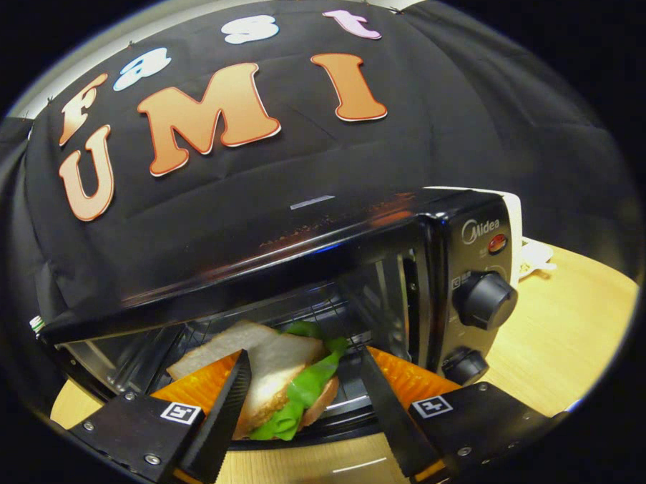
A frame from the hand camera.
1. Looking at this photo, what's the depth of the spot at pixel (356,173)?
53.1 centimetres
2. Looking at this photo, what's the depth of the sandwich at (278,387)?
12.9 centimetres
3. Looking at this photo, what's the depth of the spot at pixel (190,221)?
48.5 centimetres
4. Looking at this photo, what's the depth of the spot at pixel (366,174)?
53.5 centimetres
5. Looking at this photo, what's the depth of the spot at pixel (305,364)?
14.9 centimetres
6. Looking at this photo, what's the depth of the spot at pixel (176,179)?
45.6 centimetres
